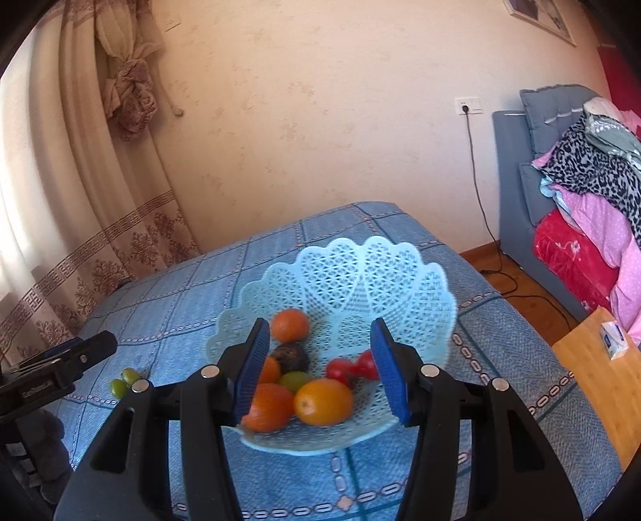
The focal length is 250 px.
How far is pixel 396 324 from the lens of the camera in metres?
0.211

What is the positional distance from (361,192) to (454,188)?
1.706ft

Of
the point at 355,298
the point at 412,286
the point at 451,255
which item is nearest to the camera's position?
the point at 412,286

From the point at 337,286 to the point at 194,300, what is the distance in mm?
260

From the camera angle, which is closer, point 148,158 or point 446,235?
point 148,158

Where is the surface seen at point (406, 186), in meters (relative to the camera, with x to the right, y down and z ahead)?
(0.432, -0.374, 1.115)

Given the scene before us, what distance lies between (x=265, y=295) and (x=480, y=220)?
1.424 m

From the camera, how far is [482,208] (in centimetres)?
118.4

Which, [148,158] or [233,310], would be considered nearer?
[233,310]

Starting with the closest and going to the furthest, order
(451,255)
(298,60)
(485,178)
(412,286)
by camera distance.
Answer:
(412,286)
(451,255)
(298,60)
(485,178)

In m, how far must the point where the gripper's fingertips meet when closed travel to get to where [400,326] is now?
0.106

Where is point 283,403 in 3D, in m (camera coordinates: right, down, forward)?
(-0.022, 0.091, 0.140)

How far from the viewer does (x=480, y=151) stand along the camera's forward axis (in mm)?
1023

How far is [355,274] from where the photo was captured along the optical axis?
265 millimetres

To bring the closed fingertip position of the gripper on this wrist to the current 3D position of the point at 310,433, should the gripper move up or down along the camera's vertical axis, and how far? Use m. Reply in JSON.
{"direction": "down", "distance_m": 0.074}

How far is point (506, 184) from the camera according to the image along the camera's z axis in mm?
1036

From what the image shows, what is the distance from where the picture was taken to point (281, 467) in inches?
5.34

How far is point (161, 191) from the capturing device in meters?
0.965

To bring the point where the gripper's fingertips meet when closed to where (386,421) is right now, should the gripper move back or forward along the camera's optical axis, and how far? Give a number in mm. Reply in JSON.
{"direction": "back", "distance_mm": 23}

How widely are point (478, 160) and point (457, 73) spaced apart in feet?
1.621

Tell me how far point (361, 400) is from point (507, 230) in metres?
1.526

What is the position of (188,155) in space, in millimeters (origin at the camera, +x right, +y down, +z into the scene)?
(-608, -506, 967)

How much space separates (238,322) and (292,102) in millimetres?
1007

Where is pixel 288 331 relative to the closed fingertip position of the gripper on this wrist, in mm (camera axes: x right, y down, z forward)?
(-29, 28, 96)

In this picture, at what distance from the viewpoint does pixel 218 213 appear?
3.674 feet

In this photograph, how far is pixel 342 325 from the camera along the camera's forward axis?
0.242m

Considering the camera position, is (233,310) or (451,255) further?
(451,255)
